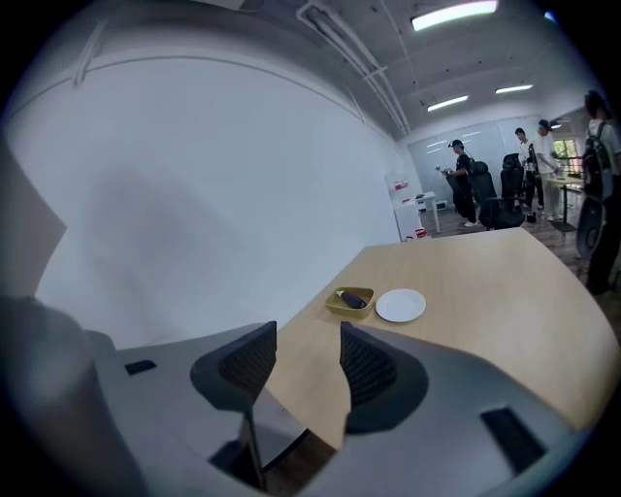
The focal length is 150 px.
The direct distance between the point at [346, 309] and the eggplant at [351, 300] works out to 44 millimeters.
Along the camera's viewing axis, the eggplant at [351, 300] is 480 millimeters out.
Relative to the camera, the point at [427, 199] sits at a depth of 2214 millimeters.
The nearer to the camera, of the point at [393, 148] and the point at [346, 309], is the point at [346, 309].
